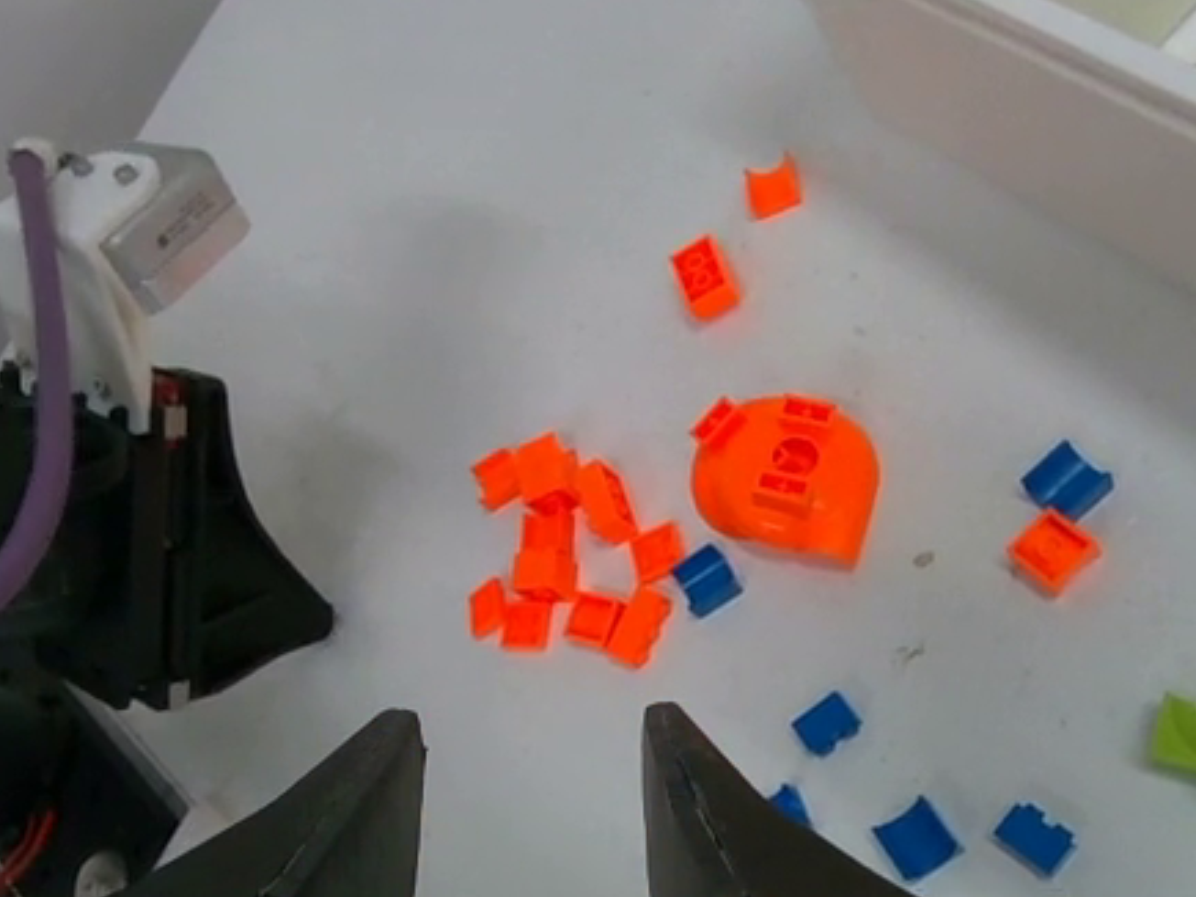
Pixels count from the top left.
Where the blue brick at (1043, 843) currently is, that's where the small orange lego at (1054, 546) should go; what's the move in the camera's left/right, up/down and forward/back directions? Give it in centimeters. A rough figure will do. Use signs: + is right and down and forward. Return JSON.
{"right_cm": -1, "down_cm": 7, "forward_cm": -2}

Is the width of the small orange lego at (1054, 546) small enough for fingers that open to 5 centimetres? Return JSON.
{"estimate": true}

